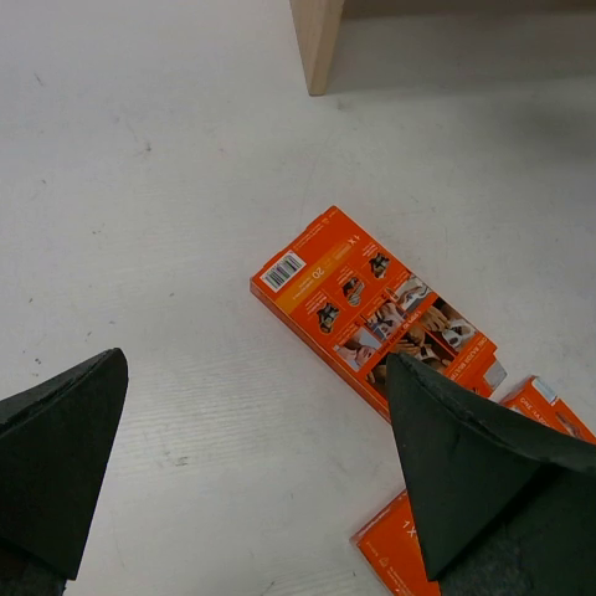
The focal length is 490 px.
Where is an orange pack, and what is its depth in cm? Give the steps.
Location: (347, 297)
Opposite edges: (337, 371), (423, 281)
Size in pixels = √((423 − 337)² + (371 − 281)²) = 124 px
Actual size ≈ 10.1 cm
Distance from the camera = focal length × actual size ÷ size in pixels = 490 × 10.1 ÷ 124 = 39.9 cm
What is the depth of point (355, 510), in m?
0.351
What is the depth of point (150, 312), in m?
0.391
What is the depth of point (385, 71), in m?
0.493
